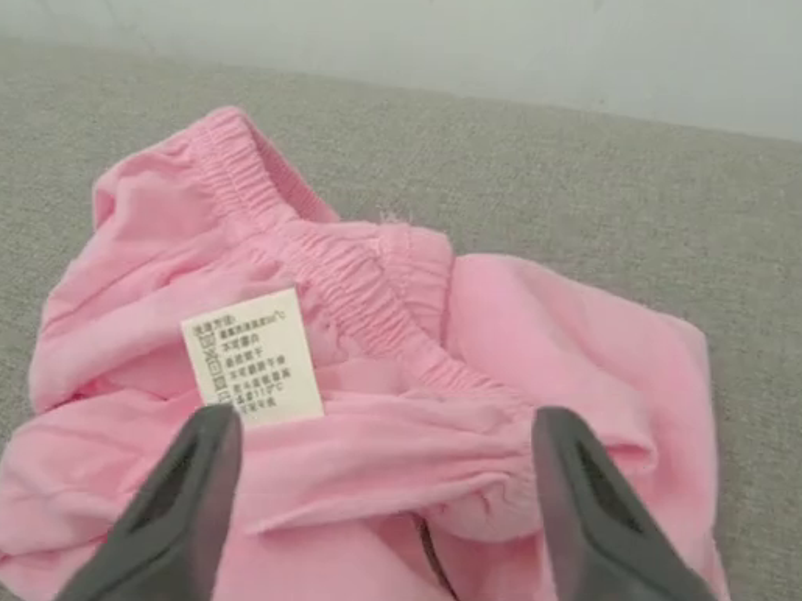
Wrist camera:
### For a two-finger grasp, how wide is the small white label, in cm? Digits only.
2.4

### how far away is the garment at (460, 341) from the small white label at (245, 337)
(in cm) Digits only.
7.1

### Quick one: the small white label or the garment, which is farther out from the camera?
garment

